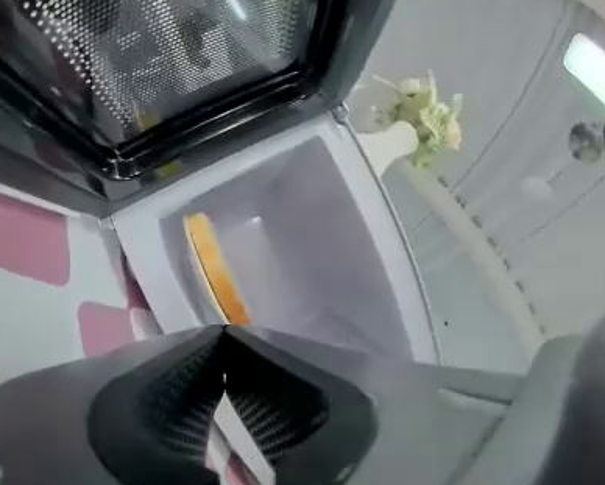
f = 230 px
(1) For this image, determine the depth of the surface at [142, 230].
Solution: Close to 6.5 inches.
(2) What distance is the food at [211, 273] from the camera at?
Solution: That's 8.2 inches.
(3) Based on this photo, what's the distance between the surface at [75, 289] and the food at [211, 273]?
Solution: It's about 4.6 inches.
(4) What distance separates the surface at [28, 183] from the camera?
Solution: 2.4 inches from the camera.
